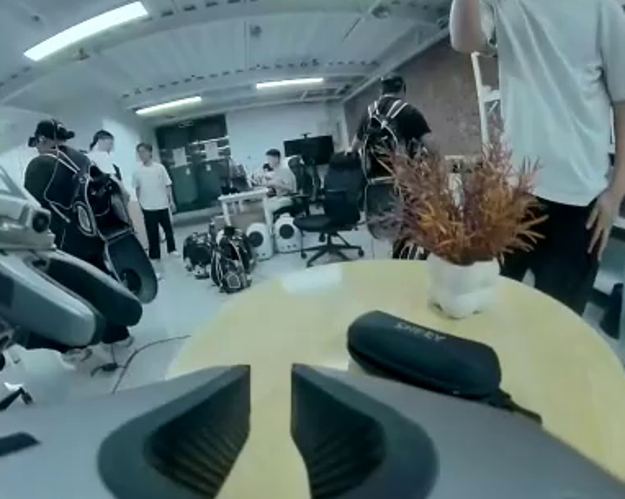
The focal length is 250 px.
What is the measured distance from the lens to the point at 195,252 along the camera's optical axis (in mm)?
2306

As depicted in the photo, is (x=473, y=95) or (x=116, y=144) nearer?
(x=473, y=95)

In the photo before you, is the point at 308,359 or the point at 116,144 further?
the point at 116,144

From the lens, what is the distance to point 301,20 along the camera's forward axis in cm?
246.9

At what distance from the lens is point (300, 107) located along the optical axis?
4798 mm

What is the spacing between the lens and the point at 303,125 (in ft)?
15.992

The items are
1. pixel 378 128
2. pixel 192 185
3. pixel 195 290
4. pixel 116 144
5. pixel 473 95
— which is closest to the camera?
pixel 378 128

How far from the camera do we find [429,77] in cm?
296.7

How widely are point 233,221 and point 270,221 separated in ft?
1.526

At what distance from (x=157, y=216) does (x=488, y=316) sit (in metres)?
3.356

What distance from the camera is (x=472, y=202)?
0.911 feet

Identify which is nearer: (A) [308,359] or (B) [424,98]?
(A) [308,359]

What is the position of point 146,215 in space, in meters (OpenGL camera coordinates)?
(-2.099, 0.438, -2.680)

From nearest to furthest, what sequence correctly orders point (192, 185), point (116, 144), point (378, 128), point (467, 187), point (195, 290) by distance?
point (467, 187)
point (378, 128)
point (195, 290)
point (116, 144)
point (192, 185)

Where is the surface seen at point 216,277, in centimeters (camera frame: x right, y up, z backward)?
(-79.7, -23.9, -195.5)

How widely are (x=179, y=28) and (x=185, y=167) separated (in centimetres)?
280.3

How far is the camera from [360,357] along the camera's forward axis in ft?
0.828

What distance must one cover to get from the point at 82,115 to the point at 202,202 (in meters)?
2.620

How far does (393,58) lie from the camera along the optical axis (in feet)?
11.391

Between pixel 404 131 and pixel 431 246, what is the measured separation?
163.7 cm

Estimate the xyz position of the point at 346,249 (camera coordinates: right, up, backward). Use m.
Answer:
(0.340, 0.000, -2.515)

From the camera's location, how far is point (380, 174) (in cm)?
181.2

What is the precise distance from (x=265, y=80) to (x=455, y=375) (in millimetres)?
4824
